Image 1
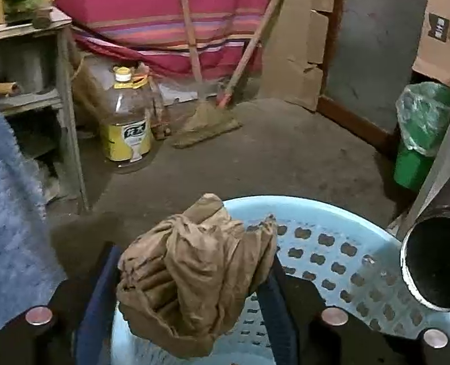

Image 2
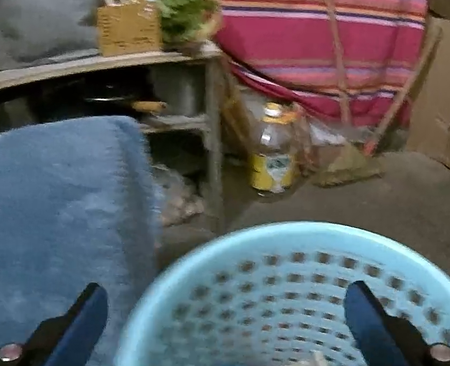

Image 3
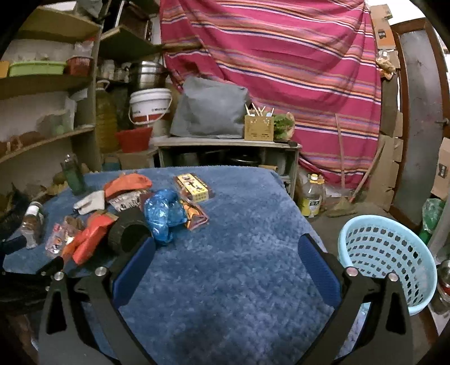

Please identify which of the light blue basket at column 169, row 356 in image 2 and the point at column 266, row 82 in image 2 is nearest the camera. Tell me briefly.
Closer: the light blue basket at column 169, row 356 in image 2
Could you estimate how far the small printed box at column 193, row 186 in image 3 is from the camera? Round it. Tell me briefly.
39 cm.
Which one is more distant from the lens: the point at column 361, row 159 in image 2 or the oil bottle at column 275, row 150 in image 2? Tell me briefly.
I think the point at column 361, row 159 in image 2.
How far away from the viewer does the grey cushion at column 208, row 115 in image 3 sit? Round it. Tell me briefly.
Somewhere near 88 cm.
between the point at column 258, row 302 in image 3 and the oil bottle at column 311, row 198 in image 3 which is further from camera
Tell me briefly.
The oil bottle at column 311, row 198 in image 3 lies farther out.
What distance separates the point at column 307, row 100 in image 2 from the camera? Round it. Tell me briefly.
127 cm or so.
